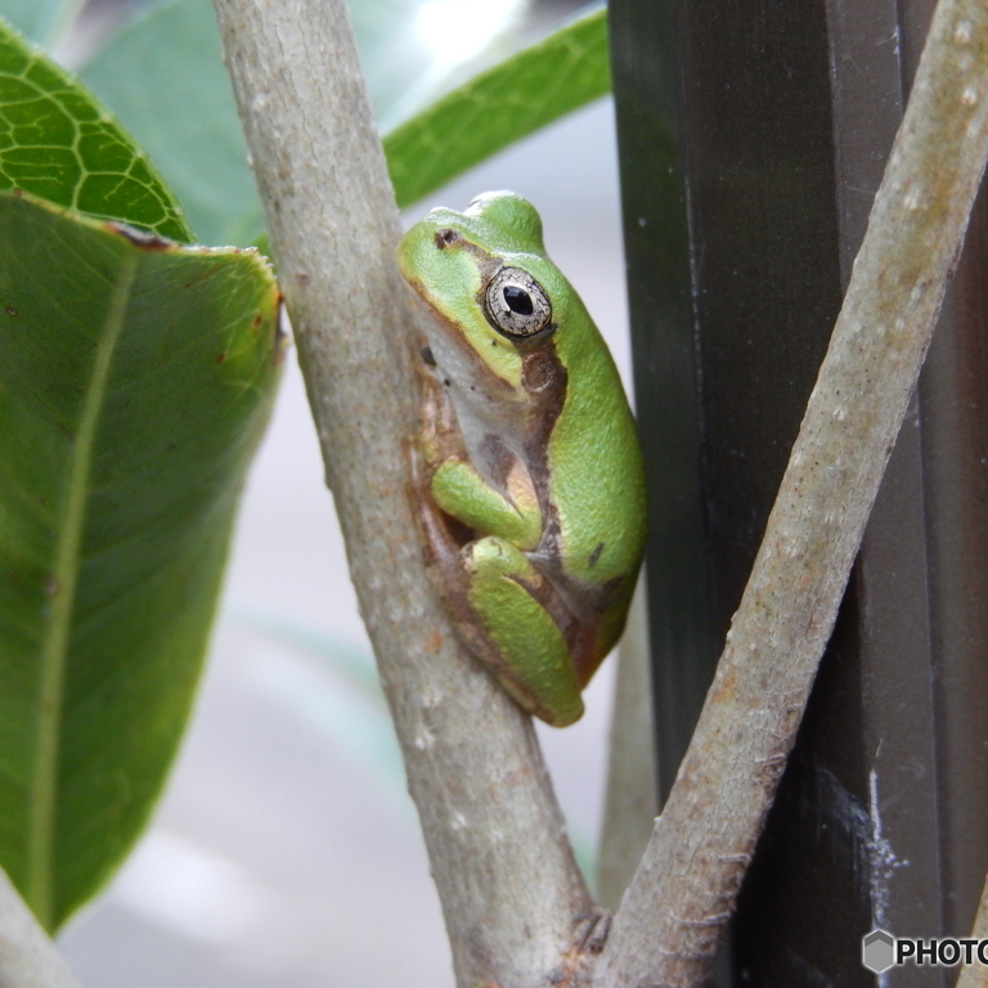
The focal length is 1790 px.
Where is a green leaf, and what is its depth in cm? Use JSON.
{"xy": [54, 511], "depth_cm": 10.0}
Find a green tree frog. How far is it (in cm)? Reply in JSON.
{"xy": [521, 453], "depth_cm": 12.8}
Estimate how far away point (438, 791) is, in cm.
9.7
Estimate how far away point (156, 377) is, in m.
0.093
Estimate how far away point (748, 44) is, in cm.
9.3
